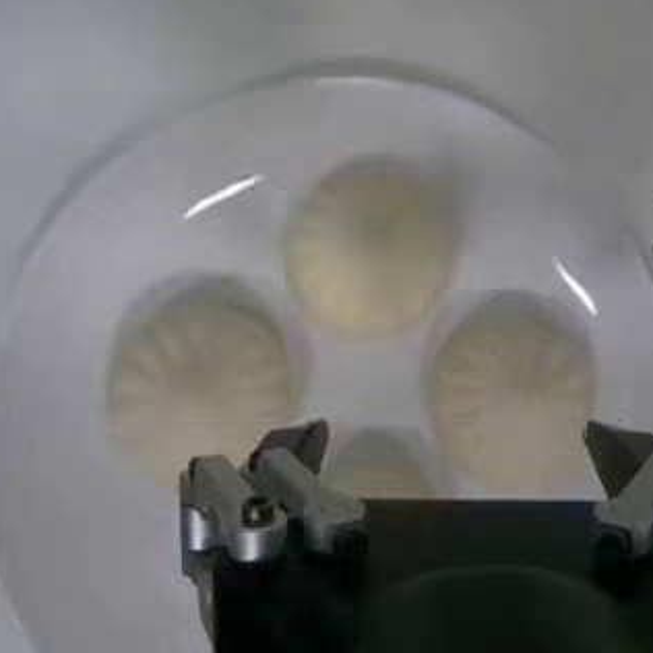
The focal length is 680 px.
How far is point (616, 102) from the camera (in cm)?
37.6
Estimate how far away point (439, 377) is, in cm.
33.6
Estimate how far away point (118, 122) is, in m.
0.328
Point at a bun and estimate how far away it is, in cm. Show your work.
Location: (368, 244)
Opposite edges: (345, 339), (394, 158)
Span in pixels = sqrt((394 - 345)^2 + (339 - 158)^2) = 188 px
Real span ≈ 9.3 cm
Depth = focal length * real span / span in pixels = 680 * 9.3 / 188 = 33.6 cm
